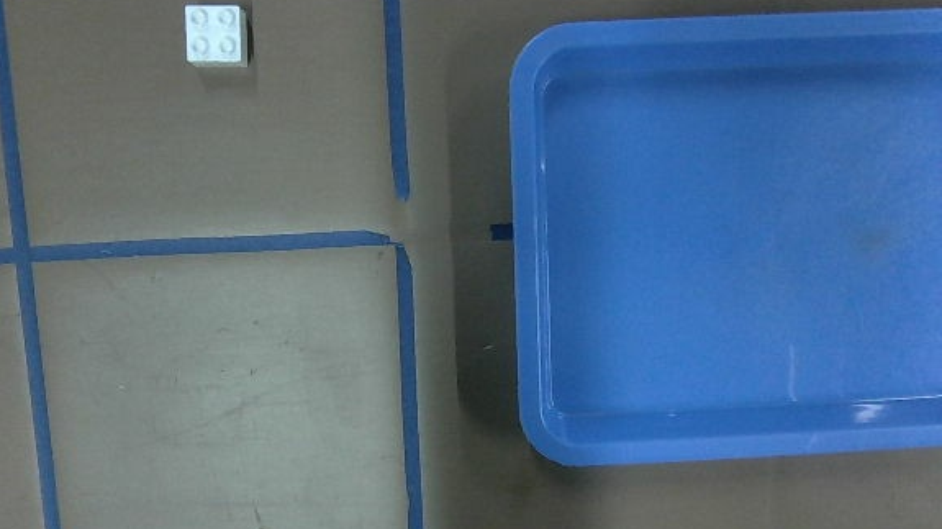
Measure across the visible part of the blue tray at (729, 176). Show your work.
True size ≈ 26.3 cm
Edge pixels: (724, 18), (737, 456)
Size in pixels = sqrt((737 - 724)^2 + (456 - 18)^2) = 438 px
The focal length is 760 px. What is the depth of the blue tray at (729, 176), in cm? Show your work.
Distance from the camera = focal length * true size / size in pixels = 760 * 26.3 / 438 = 45.6 cm
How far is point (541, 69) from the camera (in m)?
0.442
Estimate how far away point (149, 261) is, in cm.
48.3
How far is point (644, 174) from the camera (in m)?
0.478
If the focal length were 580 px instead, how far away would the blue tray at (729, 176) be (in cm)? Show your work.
Distance from the camera = focal length * true size / size in pixels = 580 * 26.3 / 438 = 34.8 cm
